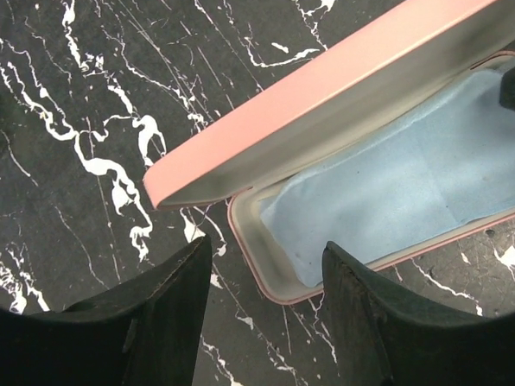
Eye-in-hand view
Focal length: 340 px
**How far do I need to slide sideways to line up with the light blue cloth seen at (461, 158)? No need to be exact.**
Approximately 9 centimeters to the right.

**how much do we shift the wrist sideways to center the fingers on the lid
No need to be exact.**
Maybe 4 centimeters to the right.

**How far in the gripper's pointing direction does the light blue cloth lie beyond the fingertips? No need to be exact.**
4 centimeters forward.

